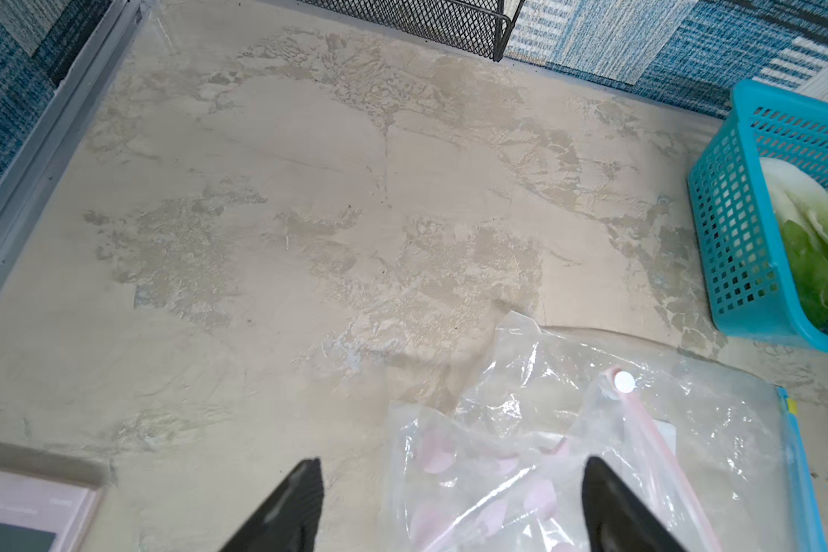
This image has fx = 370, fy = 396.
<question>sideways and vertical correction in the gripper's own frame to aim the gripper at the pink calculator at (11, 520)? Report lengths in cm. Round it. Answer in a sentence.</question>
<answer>To center the pink calculator at (11, 520) on the tool axis, the gripper moves 26 centimeters to the left and 14 centimeters down.</answer>
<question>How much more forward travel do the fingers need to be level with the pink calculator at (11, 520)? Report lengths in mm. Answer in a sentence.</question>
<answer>Counting only the direction the gripper points, the pink calculator at (11, 520) is ahead of the jaw tips by 71 millimeters.</answer>
